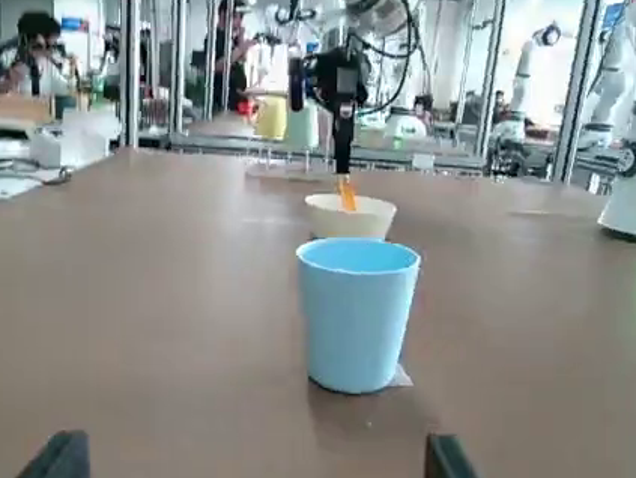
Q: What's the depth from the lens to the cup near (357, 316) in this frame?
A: 34.1 cm
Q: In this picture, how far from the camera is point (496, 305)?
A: 56.2 cm
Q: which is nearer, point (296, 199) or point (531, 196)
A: point (296, 199)
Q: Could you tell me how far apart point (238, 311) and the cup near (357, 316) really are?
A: 17.1 cm
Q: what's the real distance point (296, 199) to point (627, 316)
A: 57.6 cm
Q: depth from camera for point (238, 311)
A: 48.5 cm
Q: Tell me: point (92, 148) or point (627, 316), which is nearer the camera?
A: point (627, 316)
